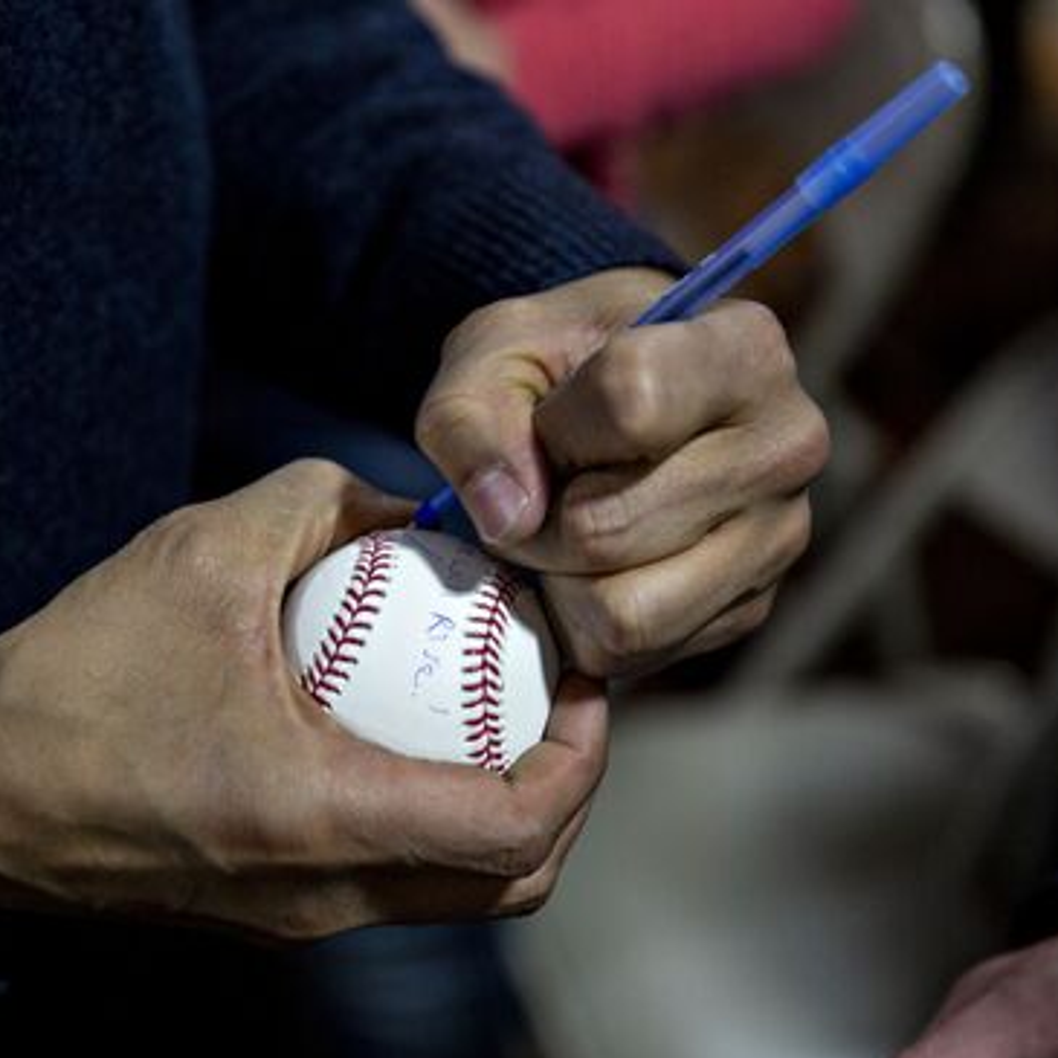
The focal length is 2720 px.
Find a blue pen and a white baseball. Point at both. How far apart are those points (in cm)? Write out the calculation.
Blue pen: pixel (789, 213), depth: about 65.7 cm
White baseball: pixel (424, 647), depth: about 69.0 cm
Offset in the image plane: about 13.8 cm
Depth offset = 69.0 - 65.7 = 3.3 cm
Total distance = sqrt(offset in the image plane^2 + depth offset^2) = sqrt(13.8^2 + 3.3^2) = 14.2 cm
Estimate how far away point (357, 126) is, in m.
0.855
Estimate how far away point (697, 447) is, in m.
0.668
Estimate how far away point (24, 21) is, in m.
0.736
